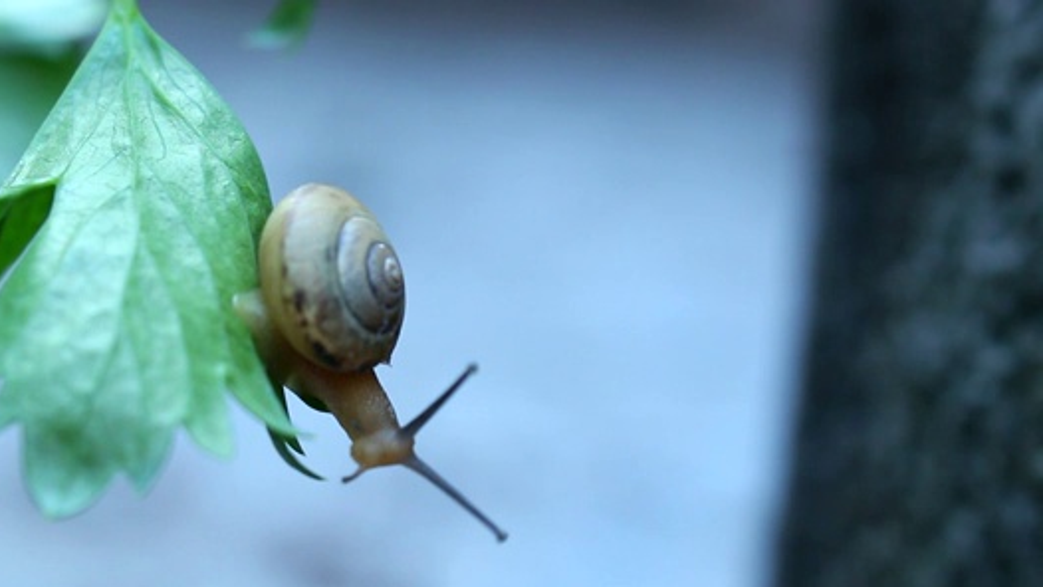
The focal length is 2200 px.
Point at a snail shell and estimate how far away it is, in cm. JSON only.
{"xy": [332, 278], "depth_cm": 15.4}
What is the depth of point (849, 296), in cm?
24.6
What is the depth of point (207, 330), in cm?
13.9
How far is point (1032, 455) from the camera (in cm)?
18.9
